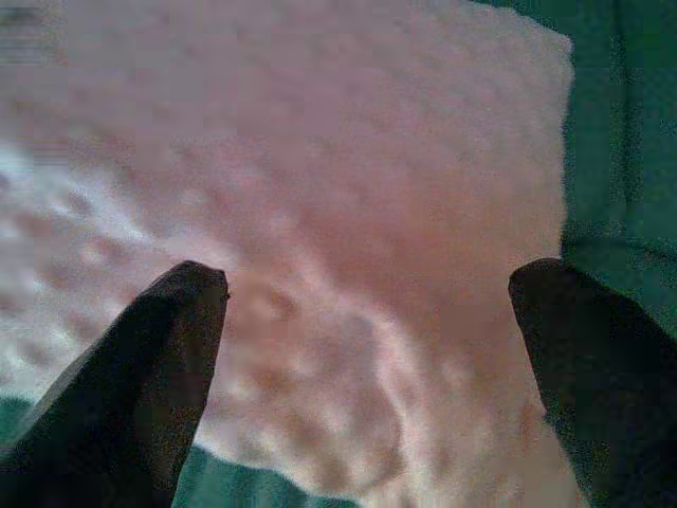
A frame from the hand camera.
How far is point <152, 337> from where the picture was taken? About 6.8 centimeters.
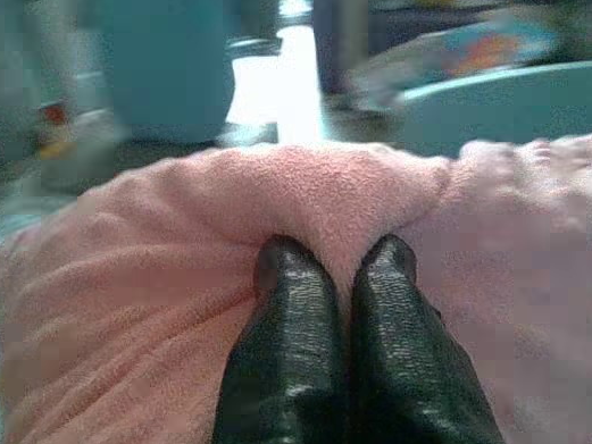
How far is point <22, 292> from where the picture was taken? About 13.4 centimeters.
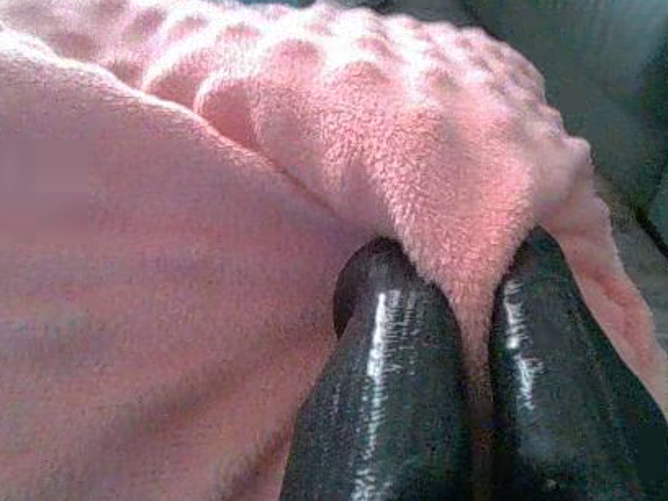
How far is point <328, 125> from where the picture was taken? About 9.6 centimeters.
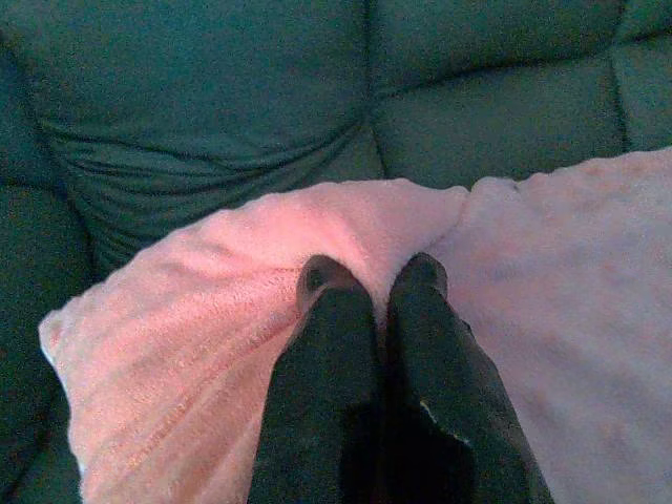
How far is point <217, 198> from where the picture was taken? About 60.8 centimeters.
